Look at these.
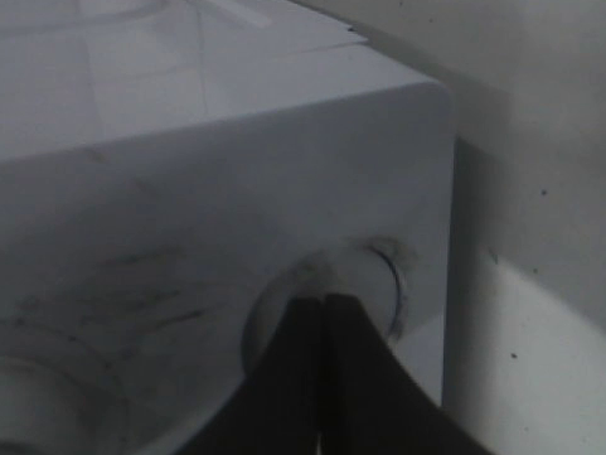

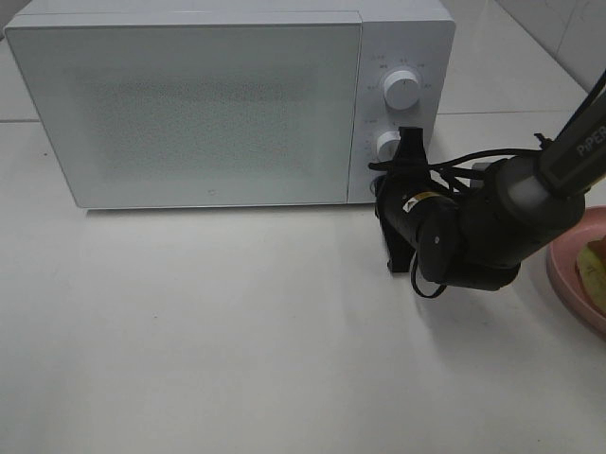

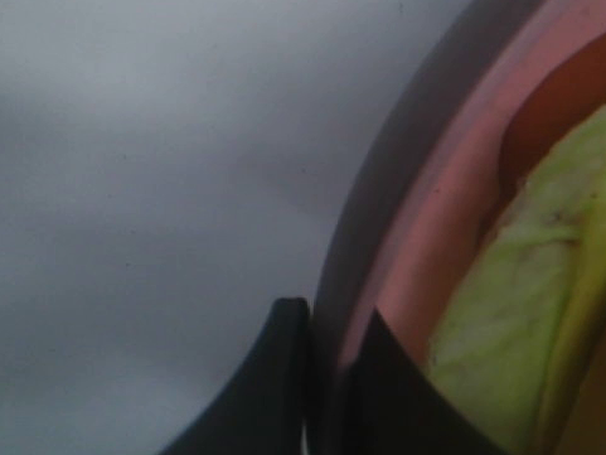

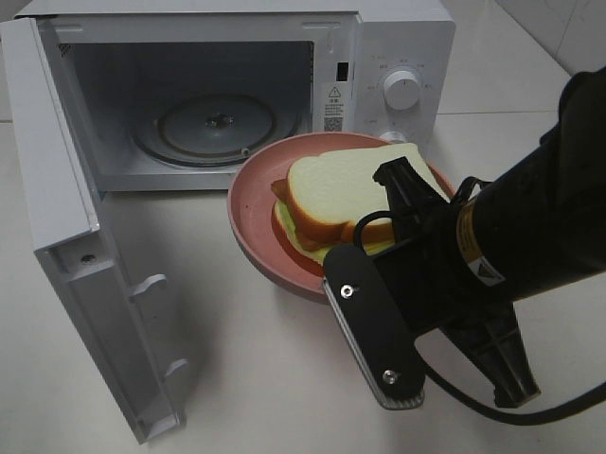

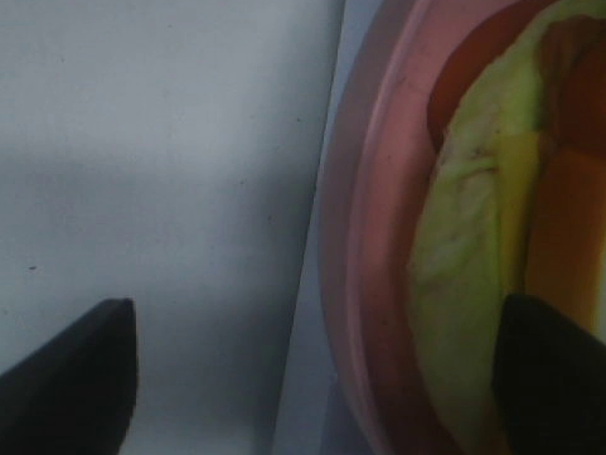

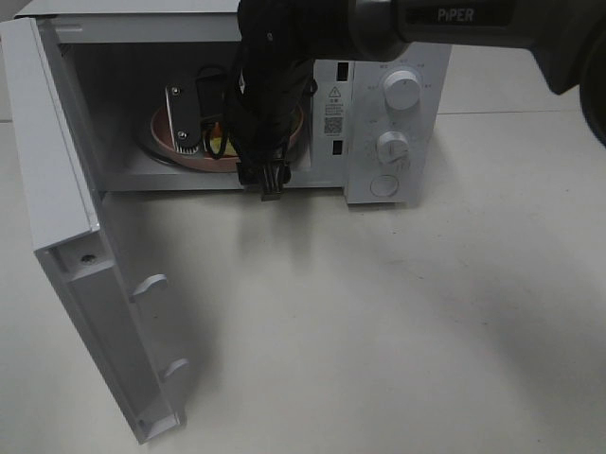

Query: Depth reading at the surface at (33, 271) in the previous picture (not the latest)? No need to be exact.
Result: Roughly 0.19 m
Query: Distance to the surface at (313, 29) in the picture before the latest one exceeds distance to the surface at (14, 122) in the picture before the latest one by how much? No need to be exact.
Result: Roughly 0.03 m
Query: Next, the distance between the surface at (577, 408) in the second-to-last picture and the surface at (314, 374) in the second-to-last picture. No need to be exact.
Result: Roughly 0.12 m
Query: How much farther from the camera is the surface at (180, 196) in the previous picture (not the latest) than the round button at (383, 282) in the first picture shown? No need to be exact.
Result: 0.08 m
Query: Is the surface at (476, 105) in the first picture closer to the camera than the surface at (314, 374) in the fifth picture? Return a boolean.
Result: True
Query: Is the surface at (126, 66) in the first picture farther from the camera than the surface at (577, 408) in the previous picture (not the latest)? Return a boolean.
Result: True
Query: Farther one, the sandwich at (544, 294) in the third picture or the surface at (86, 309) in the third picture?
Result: The surface at (86, 309) in the third picture
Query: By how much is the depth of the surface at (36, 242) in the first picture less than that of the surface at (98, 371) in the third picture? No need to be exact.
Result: 0.16 m
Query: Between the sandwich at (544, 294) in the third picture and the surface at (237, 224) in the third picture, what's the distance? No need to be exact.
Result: Roughly 0.16 m
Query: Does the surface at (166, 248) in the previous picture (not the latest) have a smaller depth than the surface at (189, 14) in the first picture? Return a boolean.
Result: False
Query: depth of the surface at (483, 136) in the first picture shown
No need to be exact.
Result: Roughly 0.14 m
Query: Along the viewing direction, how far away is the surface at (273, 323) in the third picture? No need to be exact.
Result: Roughly 0.10 m
